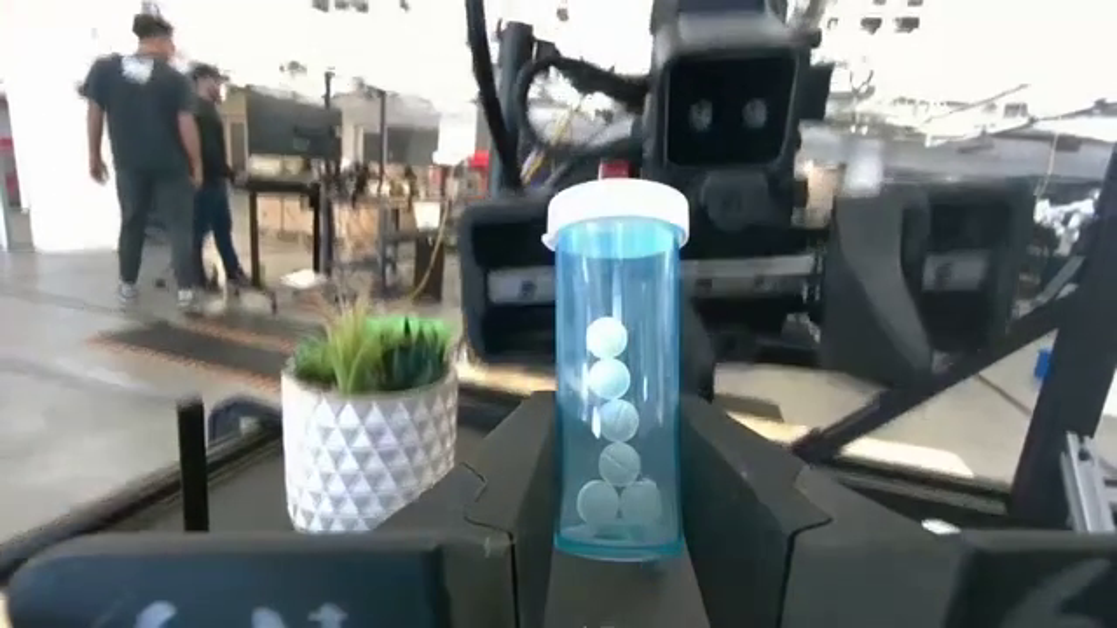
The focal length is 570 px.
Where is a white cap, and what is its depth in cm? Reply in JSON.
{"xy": [606, 197], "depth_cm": 9.6}
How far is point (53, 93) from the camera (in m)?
4.10
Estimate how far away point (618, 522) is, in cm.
9.0
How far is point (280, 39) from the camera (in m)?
3.78
